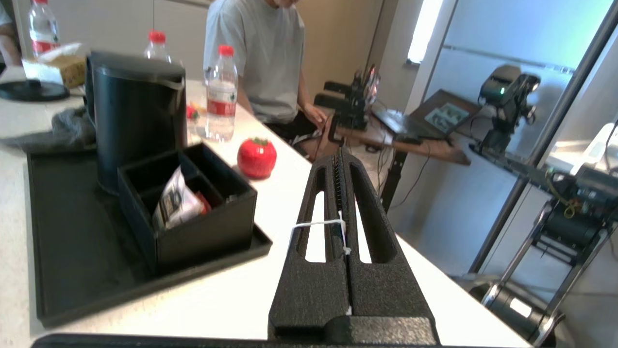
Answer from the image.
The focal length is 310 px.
> Judge whether point (145, 82) lies more than 60 cm away from the camera. Return a boolean.
False
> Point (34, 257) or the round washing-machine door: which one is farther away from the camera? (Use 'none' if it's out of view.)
none
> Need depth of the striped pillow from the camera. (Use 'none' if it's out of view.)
none
> Give the pixel coordinates of the tall black kettle. (Use 'none' if it's out of view.)
(137, 115)
